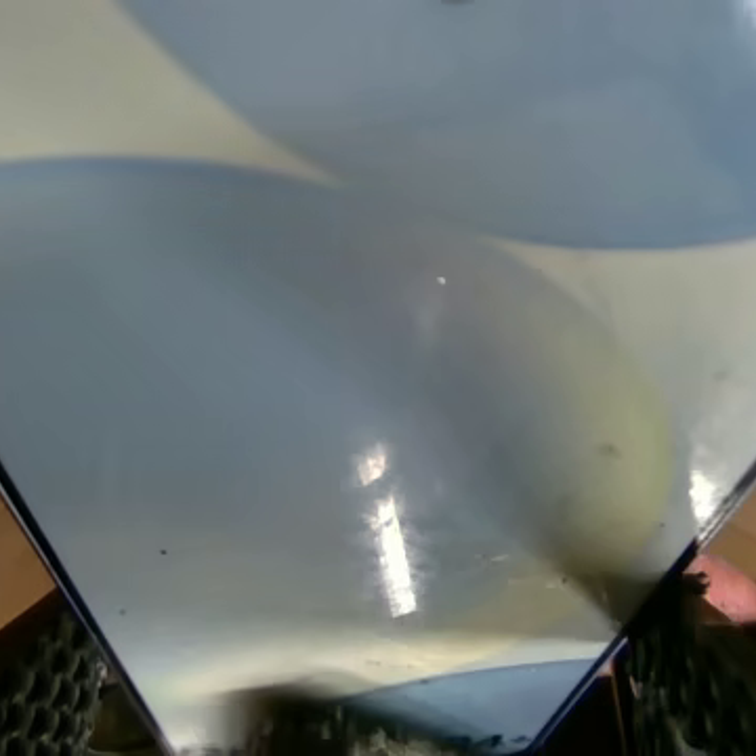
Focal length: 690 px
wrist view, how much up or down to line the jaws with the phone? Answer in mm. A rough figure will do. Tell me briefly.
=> Should be 52 millimetres up.
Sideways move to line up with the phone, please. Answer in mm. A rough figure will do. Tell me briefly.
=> 5 millimetres to the right, approximately.
